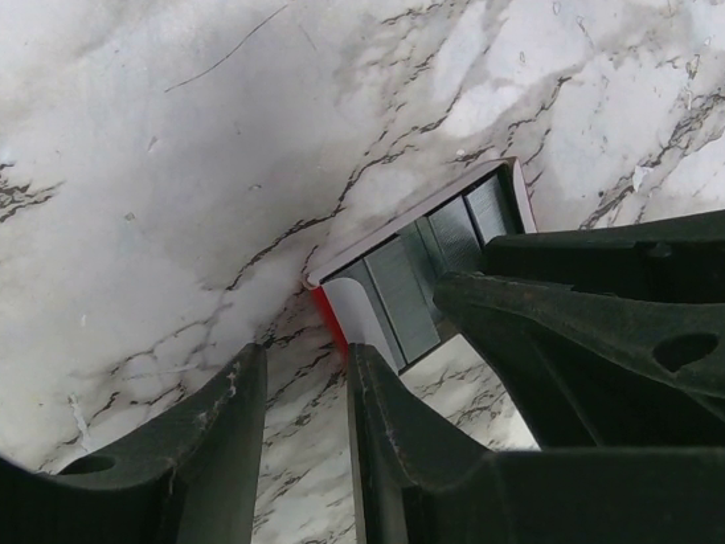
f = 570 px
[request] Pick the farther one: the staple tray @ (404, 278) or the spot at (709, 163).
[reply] the spot at (709, 163)
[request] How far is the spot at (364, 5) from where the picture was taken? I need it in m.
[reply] 0.145 metres
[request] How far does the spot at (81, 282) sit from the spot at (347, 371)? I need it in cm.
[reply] 6.9 centimetres
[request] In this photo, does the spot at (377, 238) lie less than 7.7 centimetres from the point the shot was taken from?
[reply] no
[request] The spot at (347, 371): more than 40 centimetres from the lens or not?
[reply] no
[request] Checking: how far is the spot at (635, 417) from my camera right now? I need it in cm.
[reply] 11.2 centimetres
